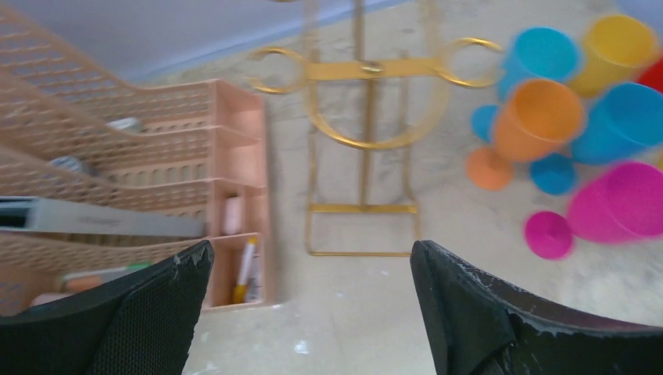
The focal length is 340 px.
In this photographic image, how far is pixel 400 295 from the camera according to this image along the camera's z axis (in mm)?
470

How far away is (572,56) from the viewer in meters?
0.414

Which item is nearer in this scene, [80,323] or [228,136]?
[80,323]

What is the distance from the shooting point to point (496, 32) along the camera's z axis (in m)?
0.638

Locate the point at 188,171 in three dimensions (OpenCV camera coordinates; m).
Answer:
(-0.239, -0.031, 0.538)

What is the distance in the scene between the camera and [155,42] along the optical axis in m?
0.581

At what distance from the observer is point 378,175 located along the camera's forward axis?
0.536 metres

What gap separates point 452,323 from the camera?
0.356 feet

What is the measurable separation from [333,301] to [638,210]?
37.1 cm

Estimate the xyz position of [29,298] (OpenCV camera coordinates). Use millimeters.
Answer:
(-401, 140, 434)

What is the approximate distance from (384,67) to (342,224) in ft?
1.086

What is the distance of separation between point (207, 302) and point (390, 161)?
1.098ft

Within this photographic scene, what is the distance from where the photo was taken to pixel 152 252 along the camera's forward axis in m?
0.436

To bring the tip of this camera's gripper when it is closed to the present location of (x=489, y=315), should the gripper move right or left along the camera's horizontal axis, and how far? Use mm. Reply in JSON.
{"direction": "right", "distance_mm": 46}

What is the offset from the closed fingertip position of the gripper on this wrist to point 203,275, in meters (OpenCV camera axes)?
(-0.046, 0.009, -0.012)

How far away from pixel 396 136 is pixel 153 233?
38.9 centimetres

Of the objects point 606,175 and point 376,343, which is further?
point 376,343

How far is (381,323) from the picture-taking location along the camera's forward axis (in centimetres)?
45.8

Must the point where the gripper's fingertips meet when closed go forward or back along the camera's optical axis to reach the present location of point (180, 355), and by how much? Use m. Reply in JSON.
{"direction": "back", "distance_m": 0.033}

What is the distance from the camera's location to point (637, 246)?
490 millimetres

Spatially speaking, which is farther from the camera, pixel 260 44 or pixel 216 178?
pixel 260 44

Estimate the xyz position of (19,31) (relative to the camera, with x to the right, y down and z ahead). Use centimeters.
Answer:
(-35.7, -17.9, 37.6)

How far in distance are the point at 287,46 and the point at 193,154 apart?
27.5cm

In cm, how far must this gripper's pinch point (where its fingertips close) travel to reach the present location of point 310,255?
35.2

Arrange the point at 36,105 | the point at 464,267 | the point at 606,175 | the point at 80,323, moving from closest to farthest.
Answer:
the point at 80,323
the point at 464,267
the point at 606,175
the point at 36,105

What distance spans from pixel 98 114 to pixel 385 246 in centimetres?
48.9

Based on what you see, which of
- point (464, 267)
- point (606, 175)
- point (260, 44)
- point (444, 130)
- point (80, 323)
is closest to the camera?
point (80, 323)
